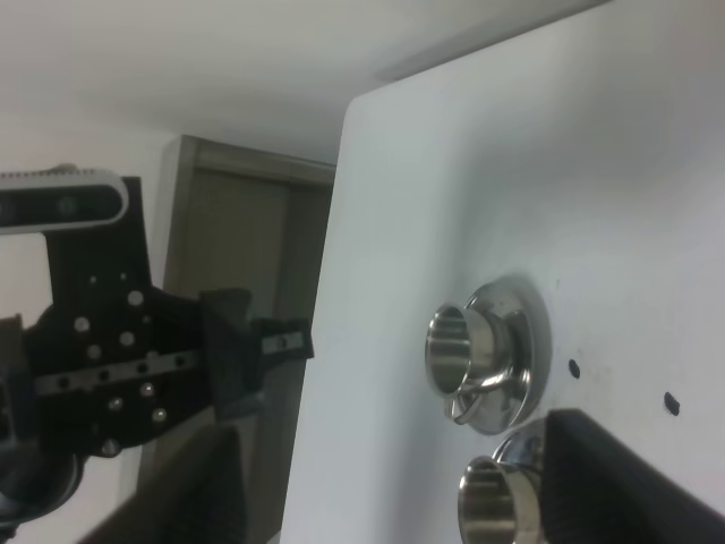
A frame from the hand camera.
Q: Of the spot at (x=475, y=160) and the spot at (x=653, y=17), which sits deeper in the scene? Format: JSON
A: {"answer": "spot at (x=475, y=160)"}
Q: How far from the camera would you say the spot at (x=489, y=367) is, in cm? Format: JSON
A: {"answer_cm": 41.4}
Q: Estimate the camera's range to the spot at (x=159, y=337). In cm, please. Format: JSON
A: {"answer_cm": 25.7}
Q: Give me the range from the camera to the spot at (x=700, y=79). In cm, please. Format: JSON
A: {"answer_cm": 32.9}
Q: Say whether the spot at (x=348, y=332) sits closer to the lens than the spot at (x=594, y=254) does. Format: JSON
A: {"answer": false}
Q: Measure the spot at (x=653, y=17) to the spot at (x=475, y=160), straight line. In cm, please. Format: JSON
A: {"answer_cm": 17.2}
